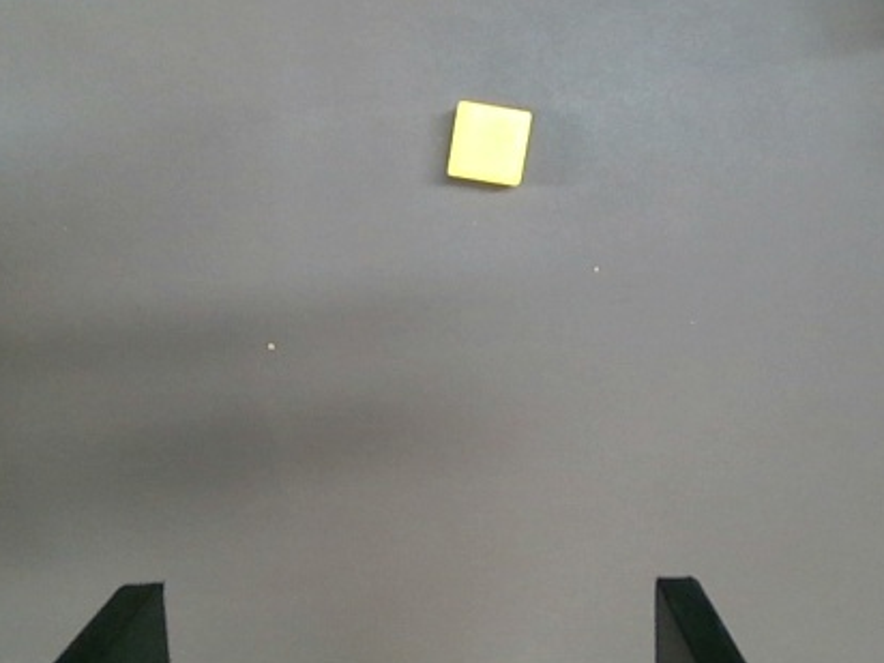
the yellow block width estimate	4.8 centimeters
